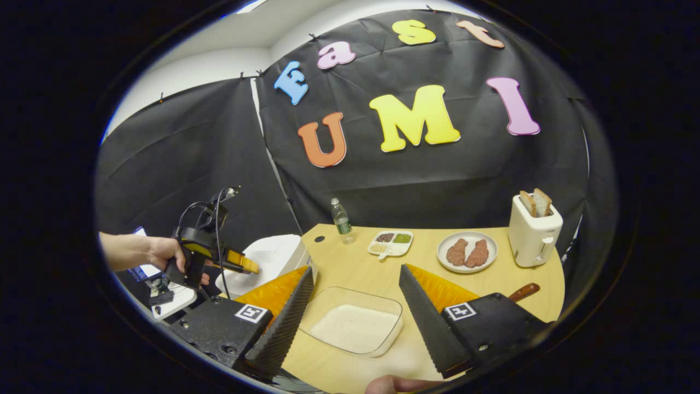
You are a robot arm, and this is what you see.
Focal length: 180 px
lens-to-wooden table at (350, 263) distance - 59.6 cm
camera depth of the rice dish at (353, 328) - 30.8 cm
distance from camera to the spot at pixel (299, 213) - 115.1 cm
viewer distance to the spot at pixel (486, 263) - 36.0 cm
